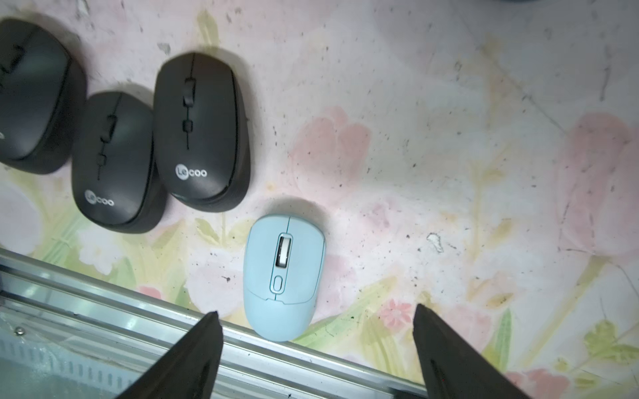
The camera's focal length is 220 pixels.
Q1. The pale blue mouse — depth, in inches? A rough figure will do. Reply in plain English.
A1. The pale blue mouse sits 6 in from the camera.

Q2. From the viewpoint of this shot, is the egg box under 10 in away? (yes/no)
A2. I can't find the egg box in this picture.

